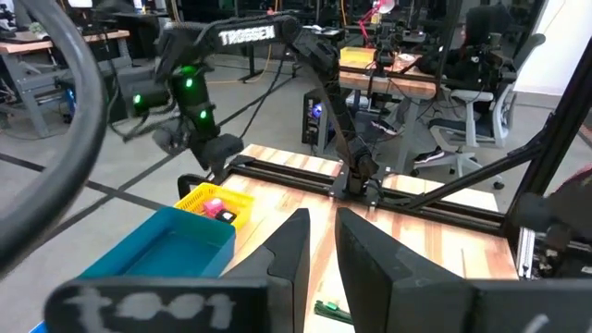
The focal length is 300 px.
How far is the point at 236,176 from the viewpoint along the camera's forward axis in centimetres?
88.7

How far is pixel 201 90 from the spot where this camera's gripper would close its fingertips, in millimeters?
467

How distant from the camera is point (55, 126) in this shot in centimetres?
303.4

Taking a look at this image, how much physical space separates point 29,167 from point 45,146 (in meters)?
0.38

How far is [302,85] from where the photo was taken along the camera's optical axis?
180.10 inches

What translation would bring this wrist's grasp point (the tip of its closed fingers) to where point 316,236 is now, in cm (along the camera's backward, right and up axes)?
(-57.1, 3.2, -13.3)

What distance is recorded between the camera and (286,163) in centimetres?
95.7

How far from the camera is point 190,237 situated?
0.66 metres

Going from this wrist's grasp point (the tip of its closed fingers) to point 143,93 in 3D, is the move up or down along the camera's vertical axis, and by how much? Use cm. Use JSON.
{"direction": "up", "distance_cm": 14.0}

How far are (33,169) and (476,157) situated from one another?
3.54 meters

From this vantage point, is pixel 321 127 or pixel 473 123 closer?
pixel 473 123

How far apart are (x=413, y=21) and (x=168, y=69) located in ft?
8.29

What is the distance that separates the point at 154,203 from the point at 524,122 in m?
3.95

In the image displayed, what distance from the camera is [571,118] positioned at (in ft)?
1.74

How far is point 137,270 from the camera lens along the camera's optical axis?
582mm

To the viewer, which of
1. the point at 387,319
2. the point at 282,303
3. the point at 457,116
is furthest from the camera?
the point at 457,116

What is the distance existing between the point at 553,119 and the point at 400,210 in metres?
0.36

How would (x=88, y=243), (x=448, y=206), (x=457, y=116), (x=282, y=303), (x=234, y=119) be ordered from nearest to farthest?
(x=282, y=303), (x=448, y=206), (x=88, y=243), (x=457, y=116), (x=234, y=119)

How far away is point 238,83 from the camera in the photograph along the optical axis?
4.51m

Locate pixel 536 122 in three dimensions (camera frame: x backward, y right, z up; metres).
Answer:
(-3.460, 2.777, 0.545)

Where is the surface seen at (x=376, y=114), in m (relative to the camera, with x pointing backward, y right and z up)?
(-2.919, 0.767, 0.536)

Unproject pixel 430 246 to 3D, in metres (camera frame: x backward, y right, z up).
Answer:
(-0.661, 0.293, -0.171)

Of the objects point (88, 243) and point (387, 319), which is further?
point (88, 243)

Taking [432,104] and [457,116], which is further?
[457,116]

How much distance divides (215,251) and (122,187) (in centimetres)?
197.9

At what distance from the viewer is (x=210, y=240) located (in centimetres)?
64.4

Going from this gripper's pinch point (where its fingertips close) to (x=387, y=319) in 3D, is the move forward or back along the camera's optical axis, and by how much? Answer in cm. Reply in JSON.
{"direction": "back", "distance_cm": 4.7}
